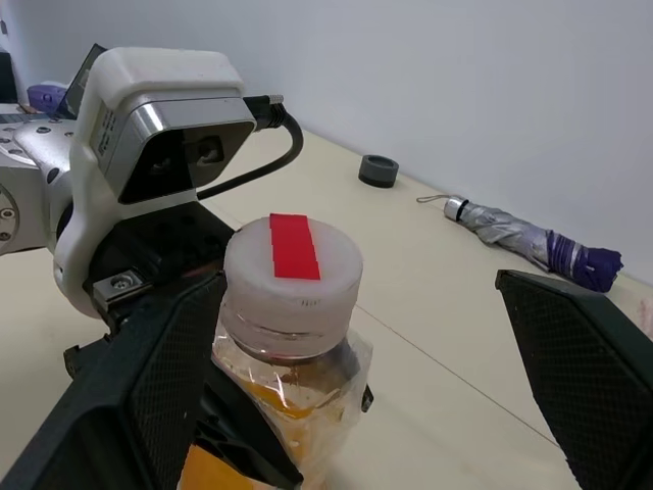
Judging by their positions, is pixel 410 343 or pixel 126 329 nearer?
pixel 126 329

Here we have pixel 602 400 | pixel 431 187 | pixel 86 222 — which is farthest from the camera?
pixel 431 187

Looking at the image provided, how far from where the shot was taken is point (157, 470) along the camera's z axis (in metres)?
0.062

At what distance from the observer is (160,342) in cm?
6.7

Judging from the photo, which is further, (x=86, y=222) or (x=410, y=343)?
(x=410, y=343)

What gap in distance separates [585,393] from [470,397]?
0.271 metres

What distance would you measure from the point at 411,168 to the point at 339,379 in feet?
2.171

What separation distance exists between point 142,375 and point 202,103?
85mm

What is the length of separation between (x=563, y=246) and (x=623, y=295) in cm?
10.2

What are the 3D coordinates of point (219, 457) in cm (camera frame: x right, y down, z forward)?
(-3.2, 6.7, 12.5)

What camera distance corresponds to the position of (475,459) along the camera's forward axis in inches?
10.46

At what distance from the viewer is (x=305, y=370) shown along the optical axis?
0.125m

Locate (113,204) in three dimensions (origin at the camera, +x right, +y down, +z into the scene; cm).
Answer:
(-7.3, -1.4, 13.8)

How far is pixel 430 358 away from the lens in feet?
1.127

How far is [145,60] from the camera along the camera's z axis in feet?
0.363

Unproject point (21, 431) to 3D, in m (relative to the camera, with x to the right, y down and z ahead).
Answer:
(-0.172, 0.107, 0.226)

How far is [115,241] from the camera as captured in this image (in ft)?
0.480

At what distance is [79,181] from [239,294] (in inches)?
2.68

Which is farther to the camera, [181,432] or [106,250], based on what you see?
[106,250]

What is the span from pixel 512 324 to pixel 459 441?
22.0 cm

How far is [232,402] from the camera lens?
0.119 m

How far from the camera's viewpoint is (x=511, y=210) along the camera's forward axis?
25.58 inches

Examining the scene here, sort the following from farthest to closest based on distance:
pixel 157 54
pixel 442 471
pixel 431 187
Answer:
pixel 431 187, pixel 442 471, pixel 157 54
